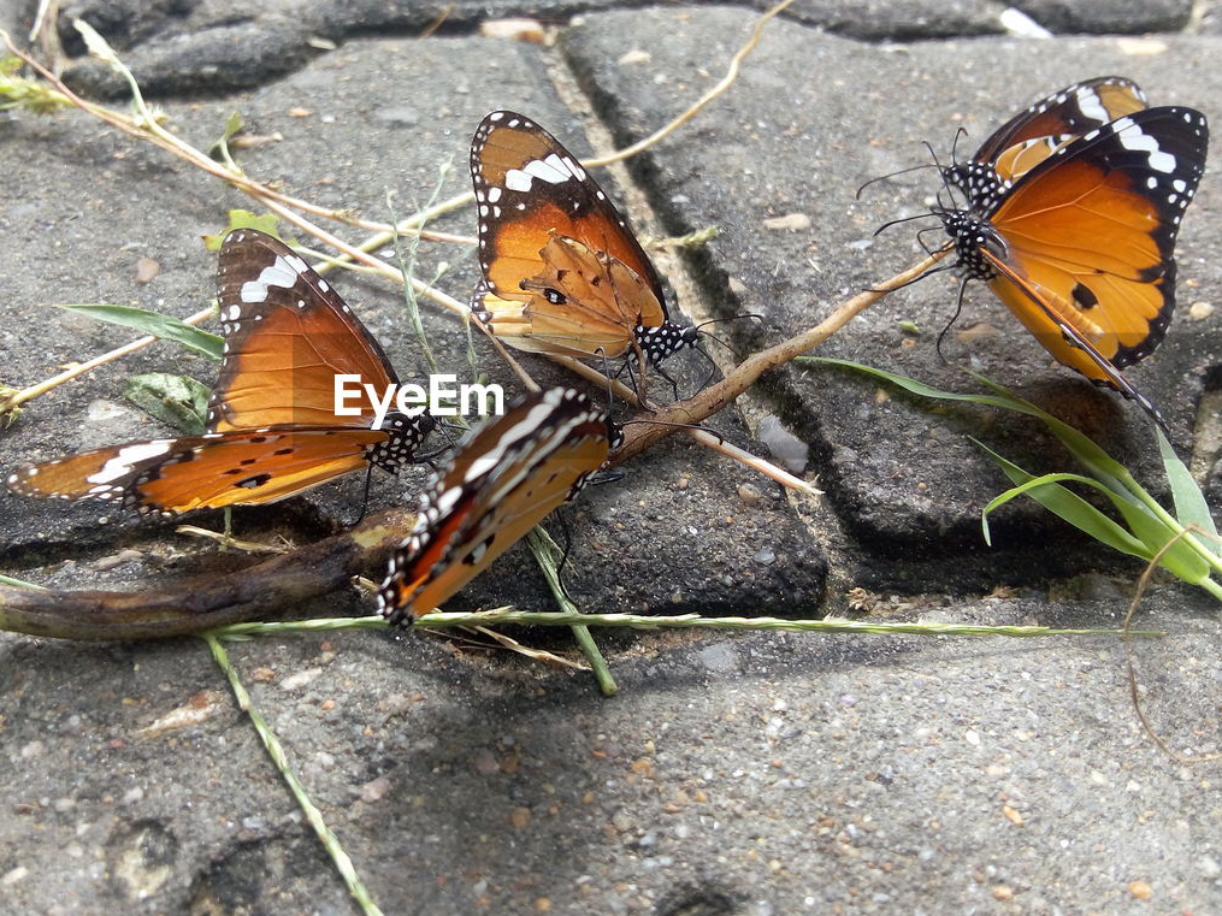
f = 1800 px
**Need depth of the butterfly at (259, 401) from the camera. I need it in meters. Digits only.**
0.247

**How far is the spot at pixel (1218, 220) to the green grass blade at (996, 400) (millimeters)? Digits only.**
70

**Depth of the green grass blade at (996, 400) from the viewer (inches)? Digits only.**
9.9

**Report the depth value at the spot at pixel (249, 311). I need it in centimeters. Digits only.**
24.5

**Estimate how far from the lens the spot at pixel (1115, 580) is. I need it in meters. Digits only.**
0.244

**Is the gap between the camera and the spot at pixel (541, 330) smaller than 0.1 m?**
no

